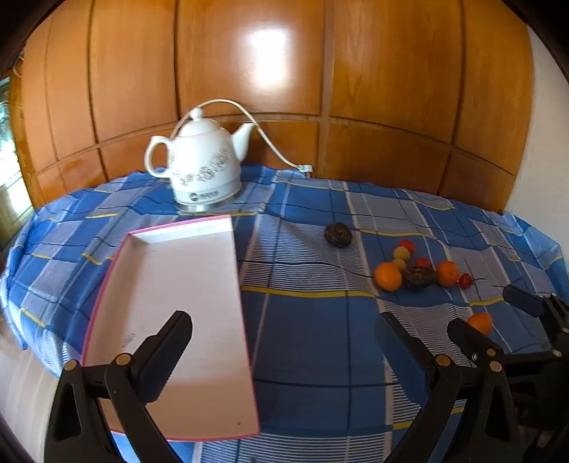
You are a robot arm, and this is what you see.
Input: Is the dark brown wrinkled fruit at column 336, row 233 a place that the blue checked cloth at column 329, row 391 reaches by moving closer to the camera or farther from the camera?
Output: farther
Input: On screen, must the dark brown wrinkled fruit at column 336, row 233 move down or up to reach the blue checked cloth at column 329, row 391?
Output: down
